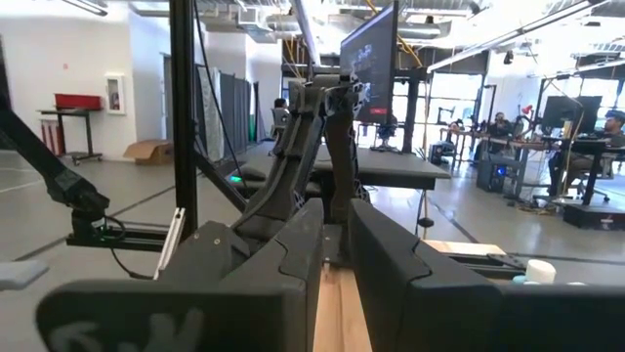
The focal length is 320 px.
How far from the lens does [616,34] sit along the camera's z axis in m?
4.41

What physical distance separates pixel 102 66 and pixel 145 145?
54.30 inches

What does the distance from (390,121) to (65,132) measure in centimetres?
581.3

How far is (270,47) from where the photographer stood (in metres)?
5.70

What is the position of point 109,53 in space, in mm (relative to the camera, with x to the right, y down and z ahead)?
(-3168, -1965, 4952)

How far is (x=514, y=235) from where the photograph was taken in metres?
3.25

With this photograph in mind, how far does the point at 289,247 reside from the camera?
0.230 ft

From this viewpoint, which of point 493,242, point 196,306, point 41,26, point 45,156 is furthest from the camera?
point 41,26

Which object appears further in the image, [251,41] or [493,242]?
[251,41]

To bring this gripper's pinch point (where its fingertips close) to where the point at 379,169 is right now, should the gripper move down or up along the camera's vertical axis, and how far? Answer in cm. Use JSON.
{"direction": "up", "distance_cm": 4.5}

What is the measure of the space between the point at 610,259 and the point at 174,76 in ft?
12.41

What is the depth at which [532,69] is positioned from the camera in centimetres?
477.6

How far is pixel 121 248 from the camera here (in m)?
0.72

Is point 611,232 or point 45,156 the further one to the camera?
point 611,232

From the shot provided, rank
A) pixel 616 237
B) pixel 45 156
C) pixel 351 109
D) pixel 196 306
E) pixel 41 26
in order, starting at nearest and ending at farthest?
pixel 196 306 → pixel 351 109 → pixel 45 156 → pixel 616 237 → pixel 41 26

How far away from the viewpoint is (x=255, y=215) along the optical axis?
1.226ft

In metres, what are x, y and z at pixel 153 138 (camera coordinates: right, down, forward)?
(-2.798, -0.701, 5.634)

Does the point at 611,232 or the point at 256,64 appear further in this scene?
the point at 256,64

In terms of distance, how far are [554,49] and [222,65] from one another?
531.5cm

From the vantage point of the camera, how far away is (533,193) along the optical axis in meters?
4.25

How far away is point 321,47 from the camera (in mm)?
5258

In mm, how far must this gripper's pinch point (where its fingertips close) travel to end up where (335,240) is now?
660

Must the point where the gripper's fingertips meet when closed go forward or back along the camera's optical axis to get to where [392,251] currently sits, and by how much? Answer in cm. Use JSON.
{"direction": "back", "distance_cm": 4.1}

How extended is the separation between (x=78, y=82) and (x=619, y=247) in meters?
7.31

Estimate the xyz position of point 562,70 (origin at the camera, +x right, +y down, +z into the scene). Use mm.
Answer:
(3759, -1587, 4656)

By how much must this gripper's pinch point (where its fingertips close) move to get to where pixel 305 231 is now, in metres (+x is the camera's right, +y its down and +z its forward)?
(-0.012, -0.005, -0.030)

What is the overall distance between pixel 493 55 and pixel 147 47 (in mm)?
5649
